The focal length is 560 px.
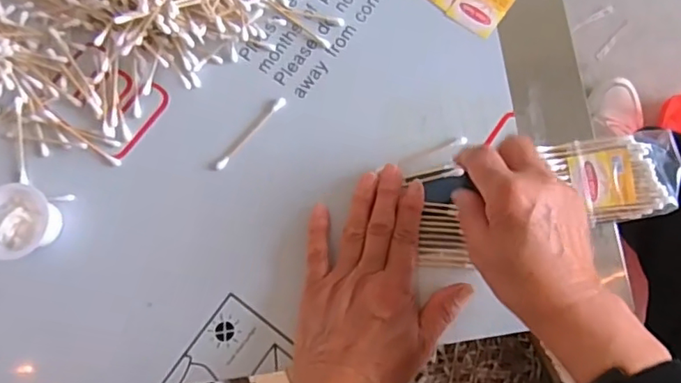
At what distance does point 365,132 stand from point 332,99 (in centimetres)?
3.8

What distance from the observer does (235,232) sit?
442mm

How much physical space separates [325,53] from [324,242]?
0.153 metres

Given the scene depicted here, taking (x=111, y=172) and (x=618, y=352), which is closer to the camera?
(x=618, y=352)

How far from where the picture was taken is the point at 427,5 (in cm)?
44.1

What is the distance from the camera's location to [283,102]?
45.1 centimetres

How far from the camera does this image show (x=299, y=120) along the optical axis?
446 millimetres

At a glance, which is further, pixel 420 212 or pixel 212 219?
pixel 212 219

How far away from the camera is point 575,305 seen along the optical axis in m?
0.298

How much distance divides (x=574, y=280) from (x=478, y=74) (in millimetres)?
185

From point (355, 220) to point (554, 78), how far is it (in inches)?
7.39

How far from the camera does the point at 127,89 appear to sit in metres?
0.477

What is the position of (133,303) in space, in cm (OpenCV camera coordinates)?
(-14.8, 8.2, 45.0)

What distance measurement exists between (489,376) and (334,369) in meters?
0.461

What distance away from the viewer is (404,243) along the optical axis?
0.396 m

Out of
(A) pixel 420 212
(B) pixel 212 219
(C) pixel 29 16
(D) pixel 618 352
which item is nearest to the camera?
(D) pixel 618 352

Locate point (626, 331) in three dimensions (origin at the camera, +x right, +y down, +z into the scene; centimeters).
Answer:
(15.6, 7.7, 28.6)

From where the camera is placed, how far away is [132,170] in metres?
0.468

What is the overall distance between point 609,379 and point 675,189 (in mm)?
167

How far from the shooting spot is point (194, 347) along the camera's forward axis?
17.07 inches

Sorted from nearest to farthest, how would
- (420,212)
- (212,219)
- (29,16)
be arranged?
(420,212), (212,219), (29,16)

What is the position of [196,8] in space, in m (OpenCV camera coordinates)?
(-0.110, -0.145, 0.460)

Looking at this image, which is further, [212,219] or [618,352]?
[212,219]
